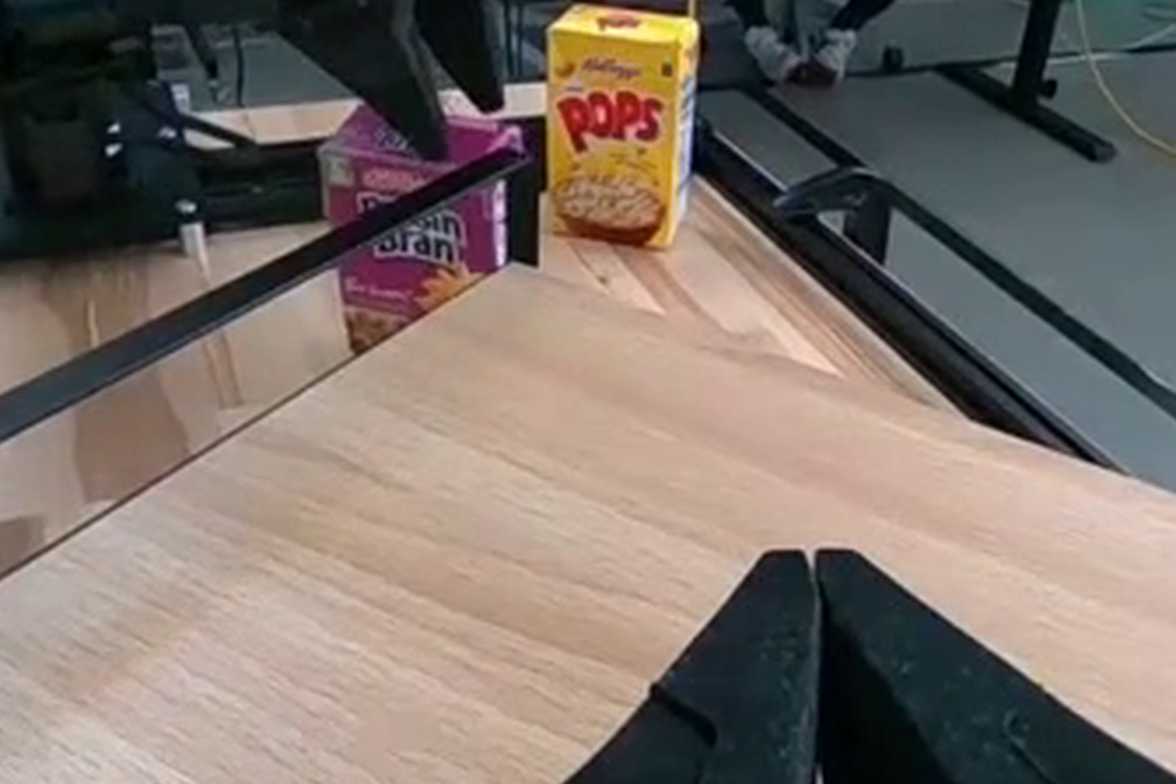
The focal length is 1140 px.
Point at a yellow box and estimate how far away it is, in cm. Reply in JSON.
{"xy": [617, 50], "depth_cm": 60.0}
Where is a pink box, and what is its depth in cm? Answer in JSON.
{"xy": [400, 278], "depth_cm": 48.9}
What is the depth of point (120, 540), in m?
0.219
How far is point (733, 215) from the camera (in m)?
0.700
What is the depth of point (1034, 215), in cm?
282.9
